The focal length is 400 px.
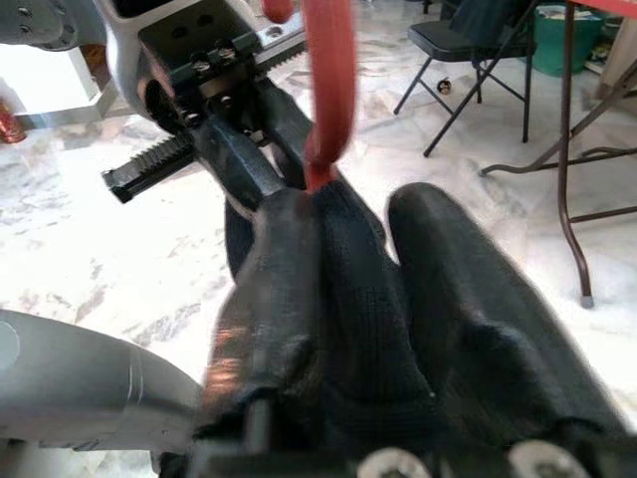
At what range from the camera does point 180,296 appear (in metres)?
1.09

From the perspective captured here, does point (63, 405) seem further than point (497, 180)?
No

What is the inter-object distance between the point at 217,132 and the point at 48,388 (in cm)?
29.3

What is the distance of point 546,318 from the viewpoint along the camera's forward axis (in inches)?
2.56

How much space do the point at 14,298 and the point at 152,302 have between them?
0.41 meters

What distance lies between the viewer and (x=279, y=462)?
57 mm

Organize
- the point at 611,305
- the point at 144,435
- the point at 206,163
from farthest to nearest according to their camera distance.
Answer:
the point at 611,305
the point at 144,435
the point at 206,163

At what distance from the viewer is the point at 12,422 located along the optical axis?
0.30 meters

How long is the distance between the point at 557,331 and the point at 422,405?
0.111 feet

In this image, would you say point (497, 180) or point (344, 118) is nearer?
point (344, 118)

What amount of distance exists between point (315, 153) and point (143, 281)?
3.797 feet

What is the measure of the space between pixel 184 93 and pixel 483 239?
11.4cm

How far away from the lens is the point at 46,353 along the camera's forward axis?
0.32 m

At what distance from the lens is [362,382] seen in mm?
89

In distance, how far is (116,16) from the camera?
138mm

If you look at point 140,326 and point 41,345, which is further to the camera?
point 140,326

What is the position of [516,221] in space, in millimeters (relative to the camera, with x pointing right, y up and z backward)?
(588, 46, -1176)

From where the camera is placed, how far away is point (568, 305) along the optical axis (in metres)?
0.97

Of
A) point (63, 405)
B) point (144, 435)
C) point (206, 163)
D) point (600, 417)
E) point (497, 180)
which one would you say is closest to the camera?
point (600, 417)

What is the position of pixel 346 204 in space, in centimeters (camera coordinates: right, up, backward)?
(0.7, 0.8, -9.6)

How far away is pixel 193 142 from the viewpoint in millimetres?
155

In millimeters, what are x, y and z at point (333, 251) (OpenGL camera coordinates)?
(4, -3, -92)

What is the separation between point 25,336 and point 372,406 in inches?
13.54
